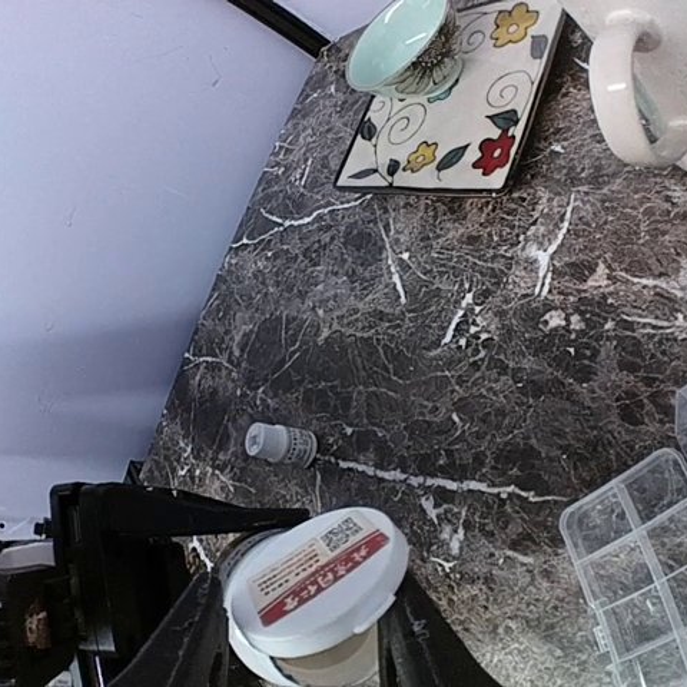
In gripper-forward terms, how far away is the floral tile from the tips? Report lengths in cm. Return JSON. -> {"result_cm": 32.2}
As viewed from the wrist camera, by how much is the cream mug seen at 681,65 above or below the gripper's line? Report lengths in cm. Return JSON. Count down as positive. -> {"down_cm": -13.0}
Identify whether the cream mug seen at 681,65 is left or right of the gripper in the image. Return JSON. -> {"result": "right"}
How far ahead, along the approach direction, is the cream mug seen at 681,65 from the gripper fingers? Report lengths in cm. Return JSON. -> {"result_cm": 10.2}
